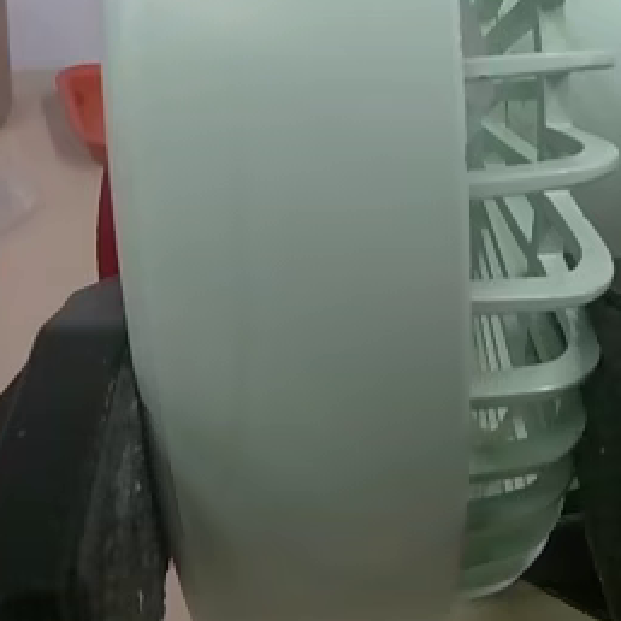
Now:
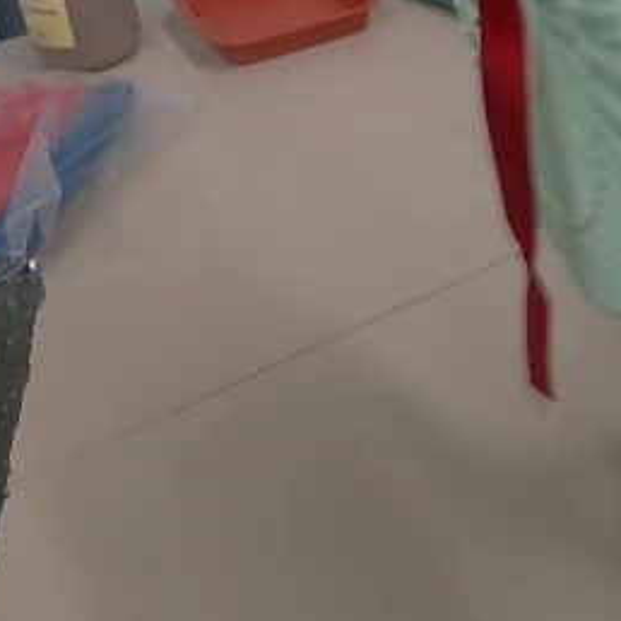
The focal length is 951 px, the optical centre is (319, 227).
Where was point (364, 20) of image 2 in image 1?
hidden
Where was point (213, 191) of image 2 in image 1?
[15, 311]
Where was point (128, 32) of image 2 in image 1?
out of view
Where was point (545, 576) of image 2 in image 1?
out of view
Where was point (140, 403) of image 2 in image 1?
out of view
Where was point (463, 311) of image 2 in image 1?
hidden
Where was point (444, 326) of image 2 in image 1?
hidden
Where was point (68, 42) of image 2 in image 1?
out of view
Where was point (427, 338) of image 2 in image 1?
hidden
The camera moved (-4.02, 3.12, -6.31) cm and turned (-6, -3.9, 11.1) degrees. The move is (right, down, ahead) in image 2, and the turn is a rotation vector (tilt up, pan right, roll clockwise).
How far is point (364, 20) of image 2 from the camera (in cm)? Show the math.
Same point in image 1: hidden, so can't triangulate
Depth by eye ≈ 57.3 cm
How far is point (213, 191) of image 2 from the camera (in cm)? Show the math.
Same point in image 1: (15, 311)
Lens distortion: small
With the camera's turn undone = (15, 311) rotated by (6, 3.9, -11.1) degrees = (98, 260)
Disparity in x = 98 - 213 = -115 px
Pixels from centre = 98 - 319 = -221 px
Depth = (focal length × move right - pixels from centre × move ahead) / disparity = (951 × (-4.02) - (-221) × (-6.31)) / (-115) = (-3823.02 - 1394.51) / (-115) = -5217.53 / (-115) = 45.4 cm
